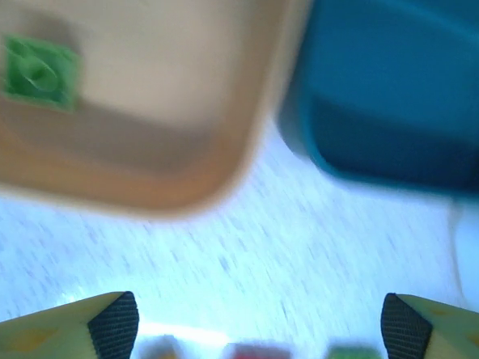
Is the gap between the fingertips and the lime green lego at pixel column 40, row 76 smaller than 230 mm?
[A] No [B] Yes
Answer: [B]
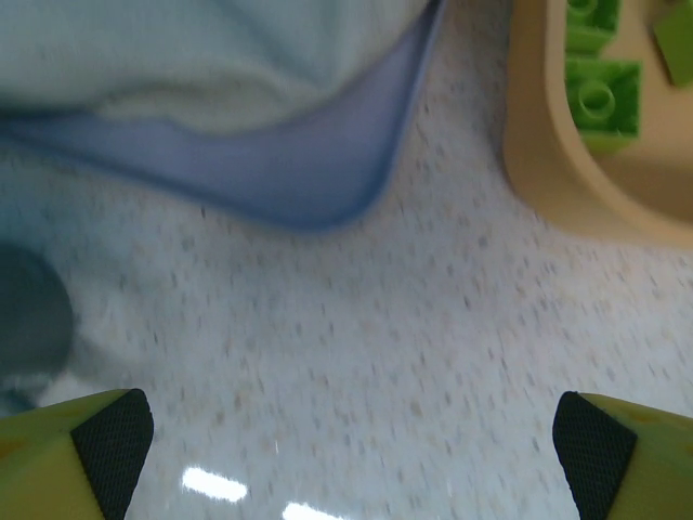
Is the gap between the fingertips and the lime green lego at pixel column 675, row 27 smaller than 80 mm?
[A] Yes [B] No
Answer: [B]
